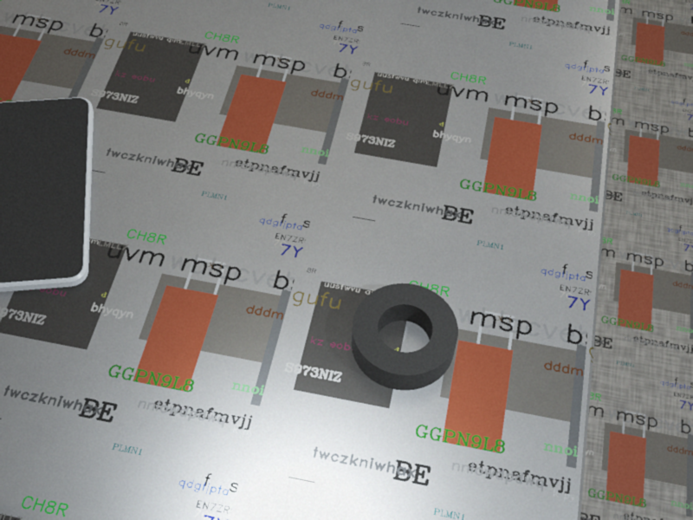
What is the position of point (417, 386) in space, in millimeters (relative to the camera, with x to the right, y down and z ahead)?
(41, 73, 604)

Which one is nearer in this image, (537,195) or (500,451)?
(500,451)

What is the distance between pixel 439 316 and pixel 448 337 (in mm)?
15

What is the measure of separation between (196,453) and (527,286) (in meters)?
0.225

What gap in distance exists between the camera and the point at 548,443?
1.934 feet

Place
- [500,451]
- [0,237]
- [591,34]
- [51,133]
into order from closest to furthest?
[500,451], [0,237], [51,133], [591,34]

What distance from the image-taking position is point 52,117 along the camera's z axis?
2.305 ft

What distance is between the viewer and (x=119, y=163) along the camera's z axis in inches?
27.28

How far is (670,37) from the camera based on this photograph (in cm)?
190.7

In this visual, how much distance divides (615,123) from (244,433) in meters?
1.348

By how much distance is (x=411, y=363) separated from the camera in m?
0.594

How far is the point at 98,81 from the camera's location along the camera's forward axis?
0.733 m

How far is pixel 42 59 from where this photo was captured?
0.743 m

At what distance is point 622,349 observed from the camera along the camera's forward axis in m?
1.543

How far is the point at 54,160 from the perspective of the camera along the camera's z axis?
0.682m

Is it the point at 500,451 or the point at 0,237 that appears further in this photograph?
the point at 0,237

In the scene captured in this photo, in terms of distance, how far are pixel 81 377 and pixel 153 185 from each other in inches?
5.65

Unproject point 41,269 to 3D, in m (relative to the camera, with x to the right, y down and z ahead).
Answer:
(-0.185, 0.006, 0.635)

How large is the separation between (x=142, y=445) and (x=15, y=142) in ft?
0.769

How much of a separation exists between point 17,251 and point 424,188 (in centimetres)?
26.0

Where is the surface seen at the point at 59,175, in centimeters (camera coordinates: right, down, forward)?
(-18.5, -5.4, 67.6)

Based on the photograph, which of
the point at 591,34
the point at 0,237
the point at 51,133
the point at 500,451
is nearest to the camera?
the point at 500,451
